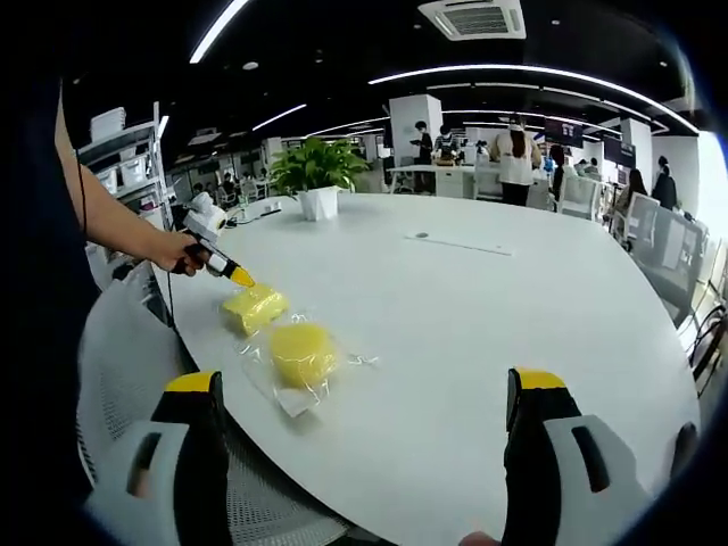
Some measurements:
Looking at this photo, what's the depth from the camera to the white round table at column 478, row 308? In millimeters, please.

The camera is 342 millimeters from the white round table at column 478, row 308.

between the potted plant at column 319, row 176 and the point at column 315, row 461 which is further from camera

The potted plant at column 319, row 176, it's more distant.

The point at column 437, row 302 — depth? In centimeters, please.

37.2 centimeters.

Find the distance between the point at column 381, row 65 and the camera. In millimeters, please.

Looks like 3021 millimeters.

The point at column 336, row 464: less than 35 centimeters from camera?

yes

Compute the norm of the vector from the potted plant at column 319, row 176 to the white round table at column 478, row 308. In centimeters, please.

I get 70.8 centimeters.

